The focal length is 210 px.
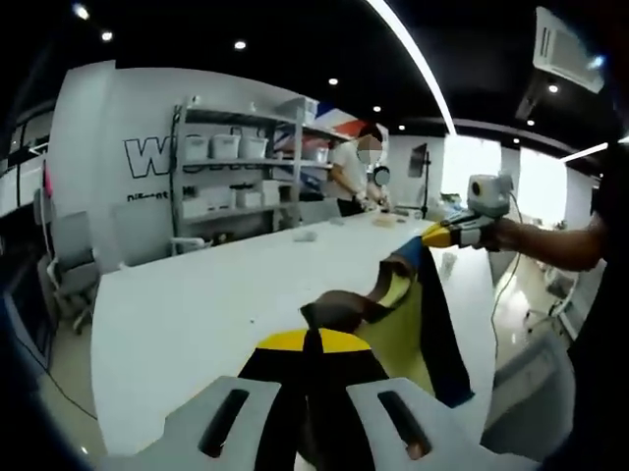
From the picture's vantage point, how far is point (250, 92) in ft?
7.912

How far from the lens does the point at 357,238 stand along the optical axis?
3.937 feet

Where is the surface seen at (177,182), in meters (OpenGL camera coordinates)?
(-1.305, 0.495, -1.572)

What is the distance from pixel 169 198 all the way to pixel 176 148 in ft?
1.993

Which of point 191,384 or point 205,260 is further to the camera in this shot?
point 205,260

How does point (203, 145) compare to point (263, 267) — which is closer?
point (263, 267)

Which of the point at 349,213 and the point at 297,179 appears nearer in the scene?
the point at 349,213

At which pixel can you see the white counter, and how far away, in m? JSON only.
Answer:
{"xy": [197, 314], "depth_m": 0.476}

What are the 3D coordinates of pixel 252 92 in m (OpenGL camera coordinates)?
(-0.971, 2.099, -2.435)

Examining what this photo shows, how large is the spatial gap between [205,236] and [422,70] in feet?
11.232

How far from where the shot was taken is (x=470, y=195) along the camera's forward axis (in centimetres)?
28.2

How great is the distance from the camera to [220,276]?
0.695 meters

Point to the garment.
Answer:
(418, 324)

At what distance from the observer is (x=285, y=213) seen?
10.396 feet

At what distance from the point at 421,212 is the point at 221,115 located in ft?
8.080

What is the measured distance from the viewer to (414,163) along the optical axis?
2076mm

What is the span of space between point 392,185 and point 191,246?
526.7cm

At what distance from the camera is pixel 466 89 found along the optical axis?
227.6cm

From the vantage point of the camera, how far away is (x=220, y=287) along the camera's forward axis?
62.2 centimetres
